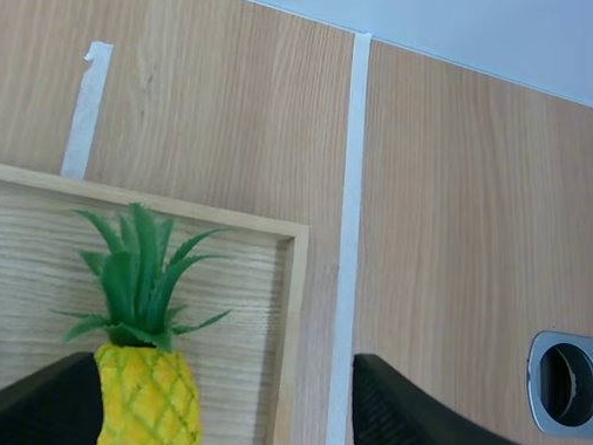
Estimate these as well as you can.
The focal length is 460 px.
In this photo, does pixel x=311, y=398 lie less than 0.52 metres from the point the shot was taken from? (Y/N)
Y
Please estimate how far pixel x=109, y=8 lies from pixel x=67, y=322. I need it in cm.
about 18.6 centimetres
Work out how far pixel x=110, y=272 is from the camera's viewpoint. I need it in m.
about 0.176 metres
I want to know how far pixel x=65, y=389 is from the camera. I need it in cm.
about 9.5 centimetres
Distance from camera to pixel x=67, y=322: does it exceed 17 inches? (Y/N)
N
